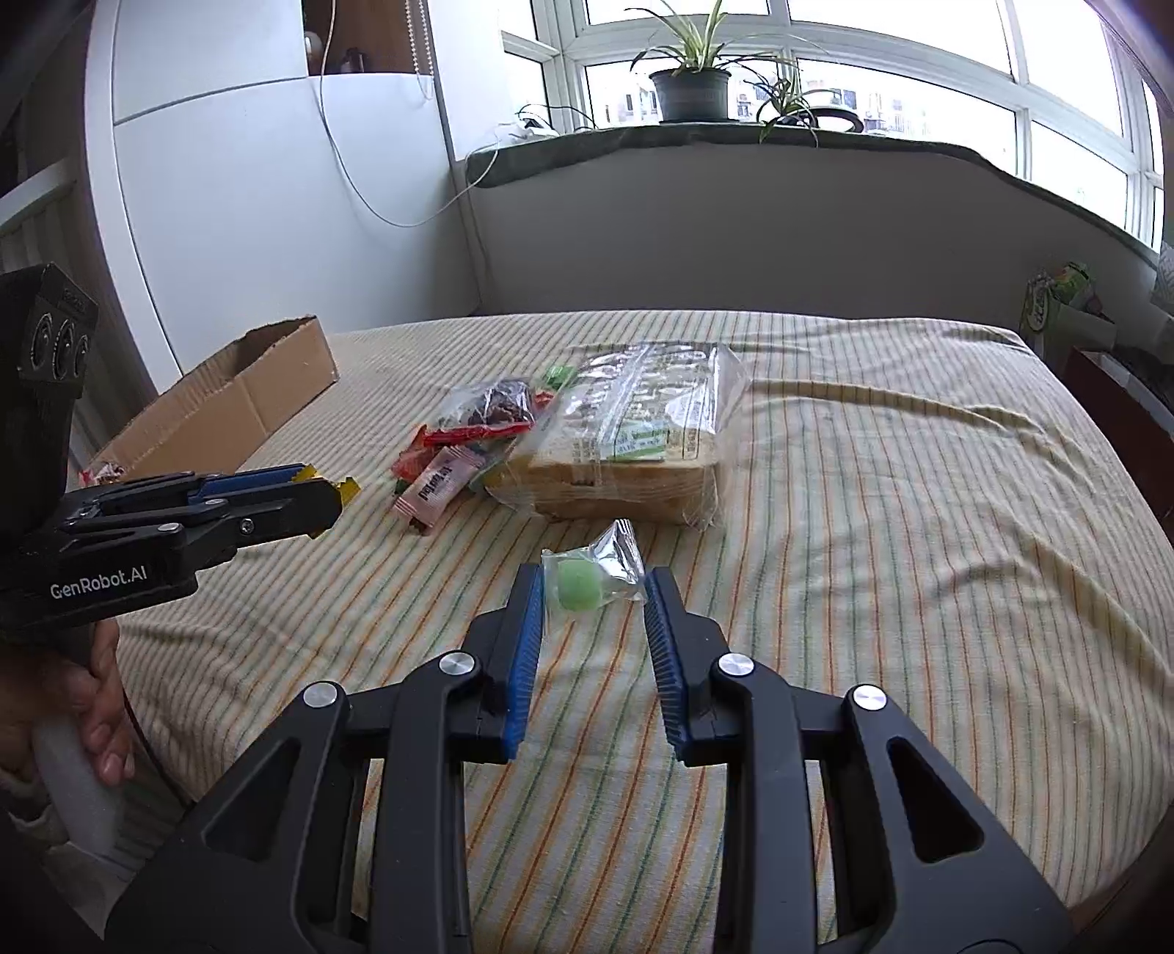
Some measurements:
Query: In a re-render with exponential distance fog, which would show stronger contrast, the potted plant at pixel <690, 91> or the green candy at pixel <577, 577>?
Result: the green candy
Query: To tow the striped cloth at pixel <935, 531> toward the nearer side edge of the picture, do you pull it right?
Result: yes
